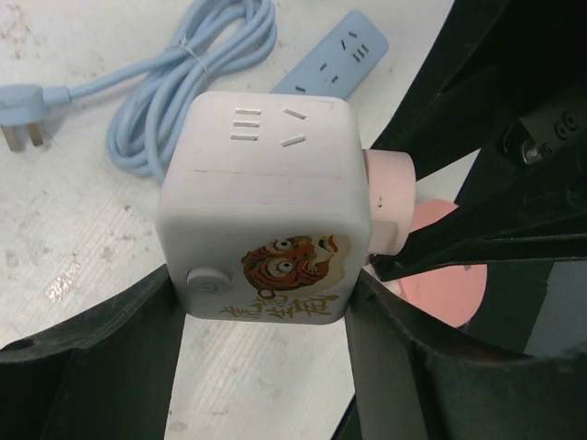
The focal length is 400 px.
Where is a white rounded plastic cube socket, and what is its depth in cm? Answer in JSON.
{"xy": [265, 220], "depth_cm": 9.7}
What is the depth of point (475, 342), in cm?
7.6
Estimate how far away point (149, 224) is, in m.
0.277
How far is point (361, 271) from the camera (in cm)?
12.7
